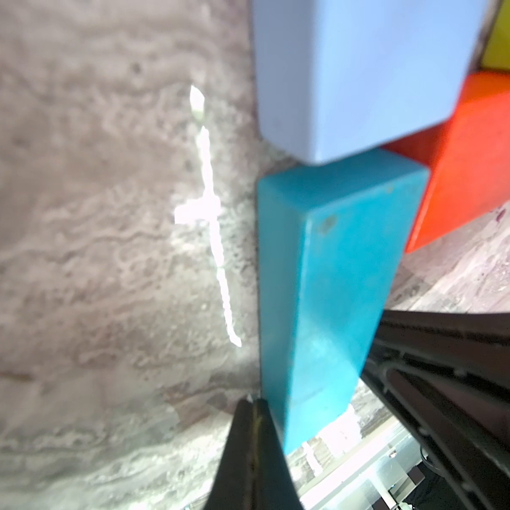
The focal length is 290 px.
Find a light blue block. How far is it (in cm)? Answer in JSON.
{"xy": [362, 66], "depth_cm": 3.3}
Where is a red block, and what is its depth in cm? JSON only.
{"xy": [492, 153], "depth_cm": 6.0}
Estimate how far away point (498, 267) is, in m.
0.163
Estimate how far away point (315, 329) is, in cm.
6.1
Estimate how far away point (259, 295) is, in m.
0.066
